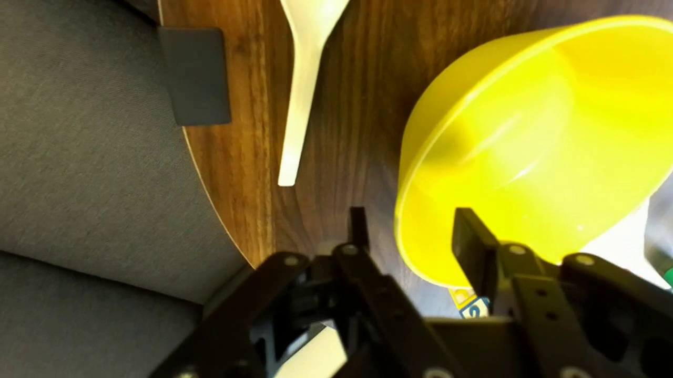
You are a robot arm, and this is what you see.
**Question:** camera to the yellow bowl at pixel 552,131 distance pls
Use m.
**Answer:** That's 0.260 m.

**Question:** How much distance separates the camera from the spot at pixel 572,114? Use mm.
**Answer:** Its depth is about 248 mm.

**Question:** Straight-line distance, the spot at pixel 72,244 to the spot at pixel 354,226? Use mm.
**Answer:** ~1152 mm

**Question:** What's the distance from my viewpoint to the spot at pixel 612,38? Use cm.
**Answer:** Close to 17.6 cm.

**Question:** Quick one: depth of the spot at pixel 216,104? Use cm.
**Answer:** Roughly 20.0 cm.

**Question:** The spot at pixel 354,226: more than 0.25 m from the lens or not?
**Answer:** Nope

